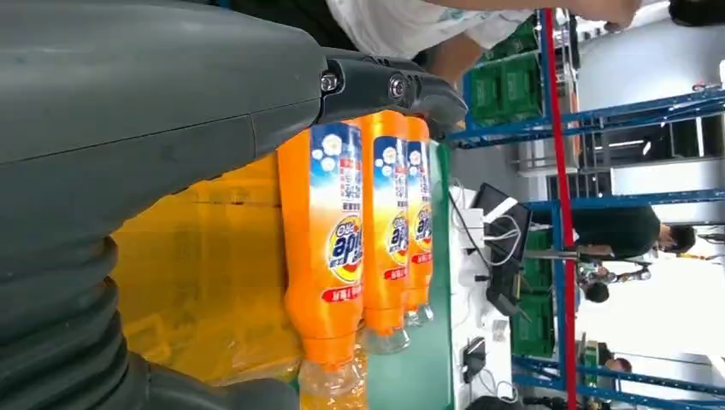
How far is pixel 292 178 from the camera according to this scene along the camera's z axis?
12.50 inches

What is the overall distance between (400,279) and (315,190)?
0.157 metres

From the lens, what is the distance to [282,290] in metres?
0.347

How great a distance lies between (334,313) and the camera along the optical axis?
0.327 m

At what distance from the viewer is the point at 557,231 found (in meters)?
1.954

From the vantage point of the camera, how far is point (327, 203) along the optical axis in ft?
1.043

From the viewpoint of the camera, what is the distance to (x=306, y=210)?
0.313m

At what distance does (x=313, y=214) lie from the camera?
31.3 centimetres

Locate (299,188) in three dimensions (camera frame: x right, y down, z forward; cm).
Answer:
(-6.0, -1.6, 31.5)

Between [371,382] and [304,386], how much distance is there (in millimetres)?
142

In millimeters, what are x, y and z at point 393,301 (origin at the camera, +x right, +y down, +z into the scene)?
(27, 105, 406)

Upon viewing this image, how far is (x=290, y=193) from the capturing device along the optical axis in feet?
1.049
